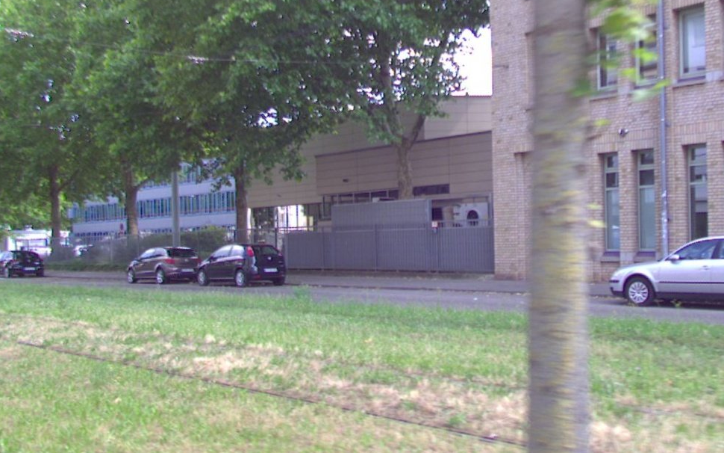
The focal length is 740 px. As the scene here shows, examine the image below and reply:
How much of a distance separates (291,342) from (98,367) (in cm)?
254

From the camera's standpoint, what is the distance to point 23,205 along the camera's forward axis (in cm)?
5469

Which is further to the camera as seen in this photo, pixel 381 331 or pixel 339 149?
pixel 339 149

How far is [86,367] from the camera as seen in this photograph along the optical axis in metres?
9.29

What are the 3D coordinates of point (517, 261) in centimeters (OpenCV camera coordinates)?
(483, 105, 2262)

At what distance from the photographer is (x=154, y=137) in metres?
29.9

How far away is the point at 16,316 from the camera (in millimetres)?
16970

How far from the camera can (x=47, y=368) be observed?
9.33 meters

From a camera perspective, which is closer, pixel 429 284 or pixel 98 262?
pixel 429 284

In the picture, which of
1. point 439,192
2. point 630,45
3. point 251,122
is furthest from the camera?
point 439,192

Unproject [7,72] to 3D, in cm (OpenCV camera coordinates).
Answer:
(-1820, -770, 4093)

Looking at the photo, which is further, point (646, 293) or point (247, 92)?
point (247, 92)

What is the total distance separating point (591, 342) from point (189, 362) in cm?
522

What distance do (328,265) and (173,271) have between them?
590 centimetres

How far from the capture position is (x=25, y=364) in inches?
395

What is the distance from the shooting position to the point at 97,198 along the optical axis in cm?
5552

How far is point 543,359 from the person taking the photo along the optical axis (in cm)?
829

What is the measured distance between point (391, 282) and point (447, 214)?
3.51 metres

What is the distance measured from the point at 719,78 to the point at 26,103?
34.6m

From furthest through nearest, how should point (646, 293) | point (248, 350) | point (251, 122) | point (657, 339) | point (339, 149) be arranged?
1. point (339, 149)
2. point (251, 122)
3. point (646, 293)
4. point (248, 350)
5. point (657, 339)

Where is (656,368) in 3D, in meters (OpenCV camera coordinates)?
(3.03, 1.41, 7.36)

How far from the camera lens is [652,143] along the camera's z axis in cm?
1942

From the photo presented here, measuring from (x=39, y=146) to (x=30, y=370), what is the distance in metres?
37.0
